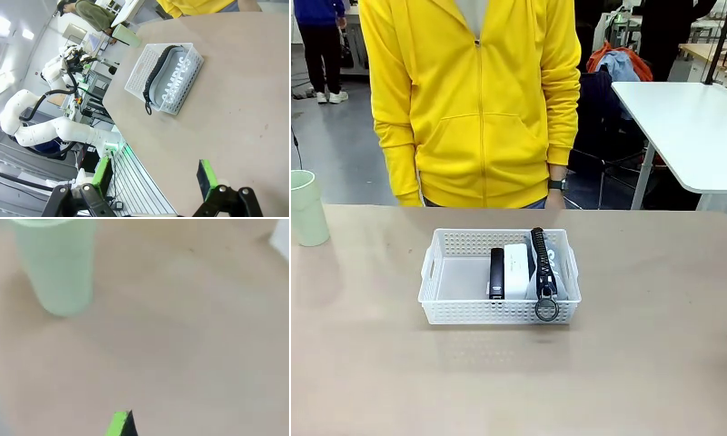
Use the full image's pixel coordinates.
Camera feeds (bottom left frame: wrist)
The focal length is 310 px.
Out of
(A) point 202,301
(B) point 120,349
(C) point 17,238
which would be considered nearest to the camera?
(C) point 17,238

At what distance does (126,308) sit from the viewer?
1.283 ft

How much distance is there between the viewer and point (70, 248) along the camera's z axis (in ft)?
0.879

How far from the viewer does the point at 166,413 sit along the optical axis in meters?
0.335

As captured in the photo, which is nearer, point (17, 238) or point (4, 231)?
point (17, 238)

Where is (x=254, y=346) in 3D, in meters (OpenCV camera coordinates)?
(0.139, 0.024, 0.381)

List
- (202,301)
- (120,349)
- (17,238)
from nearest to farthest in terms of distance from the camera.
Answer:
(17,238), (120,349), (202,301)

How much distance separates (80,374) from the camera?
0.348m

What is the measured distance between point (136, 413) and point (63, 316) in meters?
0.145

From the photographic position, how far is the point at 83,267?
12.35 inches

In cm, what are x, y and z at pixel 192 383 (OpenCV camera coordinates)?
(5.4, 6.4, 35.3)

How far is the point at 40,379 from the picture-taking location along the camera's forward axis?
13.44 inches

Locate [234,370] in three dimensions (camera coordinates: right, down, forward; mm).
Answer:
(107, 52, 364)

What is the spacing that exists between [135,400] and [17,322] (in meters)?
0.173

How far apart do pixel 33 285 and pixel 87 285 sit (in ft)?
0.201

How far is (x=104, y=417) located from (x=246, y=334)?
20.4 cm

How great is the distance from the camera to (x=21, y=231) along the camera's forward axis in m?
0.240

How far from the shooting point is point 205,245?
1.479 feet

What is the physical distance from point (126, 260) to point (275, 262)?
0.227 metres

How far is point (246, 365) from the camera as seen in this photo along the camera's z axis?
1.208 ft

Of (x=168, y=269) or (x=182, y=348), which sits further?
(x=168, y=269)

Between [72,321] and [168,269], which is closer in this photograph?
[72,321]

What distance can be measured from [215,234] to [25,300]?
0.964 feet
